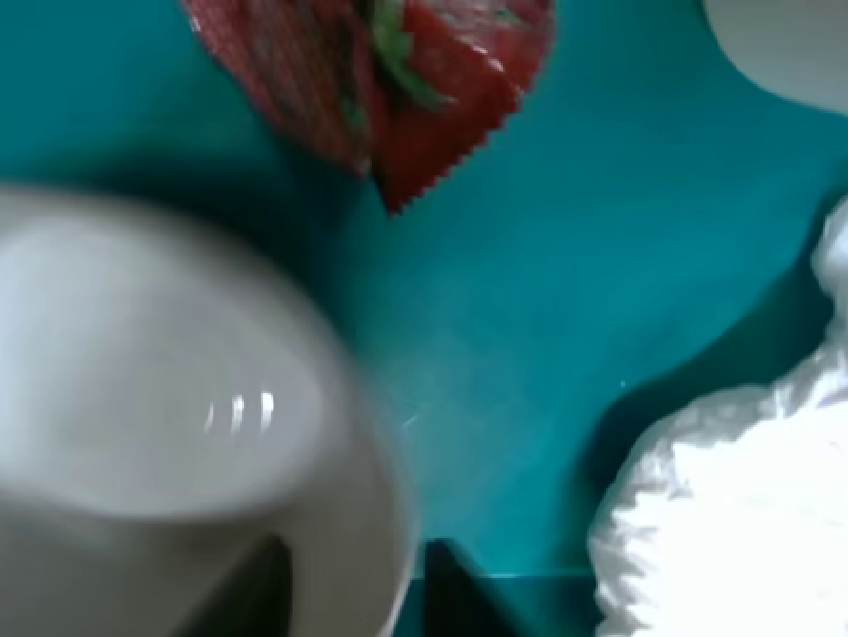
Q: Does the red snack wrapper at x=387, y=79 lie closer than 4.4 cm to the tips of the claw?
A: no
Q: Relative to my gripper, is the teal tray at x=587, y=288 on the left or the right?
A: right
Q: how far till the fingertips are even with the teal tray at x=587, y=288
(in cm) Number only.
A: 5.9
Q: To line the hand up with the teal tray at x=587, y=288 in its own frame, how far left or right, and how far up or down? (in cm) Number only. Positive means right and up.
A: 5.2, 2.3
